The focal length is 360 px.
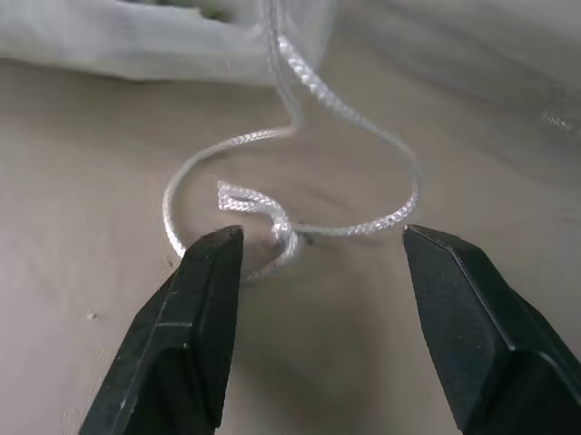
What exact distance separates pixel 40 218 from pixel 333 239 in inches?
3.50

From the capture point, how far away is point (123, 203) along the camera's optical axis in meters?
0.112

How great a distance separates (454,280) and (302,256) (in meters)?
0.050

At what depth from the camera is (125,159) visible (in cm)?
12.0

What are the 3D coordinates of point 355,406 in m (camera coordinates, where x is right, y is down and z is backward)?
(0.016, 0.046, -0.087)

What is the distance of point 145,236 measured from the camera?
0.108m

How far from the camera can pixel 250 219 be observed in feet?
0.389

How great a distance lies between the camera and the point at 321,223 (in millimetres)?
118

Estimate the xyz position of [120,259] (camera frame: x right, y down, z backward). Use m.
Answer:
(-0.050, 0.012, -0.103)

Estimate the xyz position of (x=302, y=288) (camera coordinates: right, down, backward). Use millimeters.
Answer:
(3, 21, -107)

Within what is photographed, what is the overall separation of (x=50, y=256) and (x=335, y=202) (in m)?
0.087

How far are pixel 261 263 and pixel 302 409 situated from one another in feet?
0.141

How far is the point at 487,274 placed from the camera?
70mm

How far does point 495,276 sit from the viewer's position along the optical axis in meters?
0.070

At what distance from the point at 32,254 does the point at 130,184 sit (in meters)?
0.034

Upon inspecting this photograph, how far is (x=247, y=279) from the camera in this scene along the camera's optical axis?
0.351ft

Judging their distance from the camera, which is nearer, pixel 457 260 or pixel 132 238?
pixel 457 260

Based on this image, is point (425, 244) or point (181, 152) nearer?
point (425, 244)

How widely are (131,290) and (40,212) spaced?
38 millimetres

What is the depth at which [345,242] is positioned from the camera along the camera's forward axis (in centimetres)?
11.6

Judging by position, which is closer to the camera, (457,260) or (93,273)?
(457,260)
